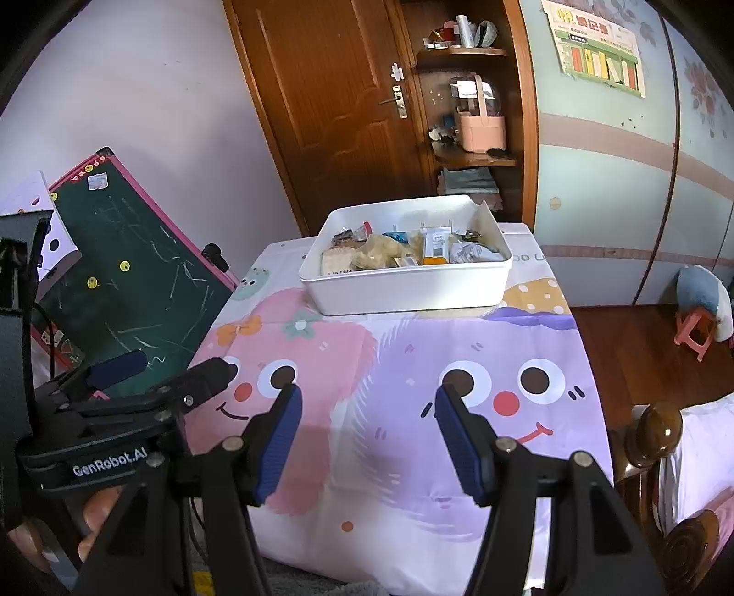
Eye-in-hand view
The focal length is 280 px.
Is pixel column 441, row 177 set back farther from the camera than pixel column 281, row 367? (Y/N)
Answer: Y.
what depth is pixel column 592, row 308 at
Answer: ~109.4 centimeters.
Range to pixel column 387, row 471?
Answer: ~26.6 centimeters.
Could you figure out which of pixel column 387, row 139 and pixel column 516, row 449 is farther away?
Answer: Pixel column 387, row 139.
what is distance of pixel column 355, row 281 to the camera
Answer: ~39.0 centimeters.
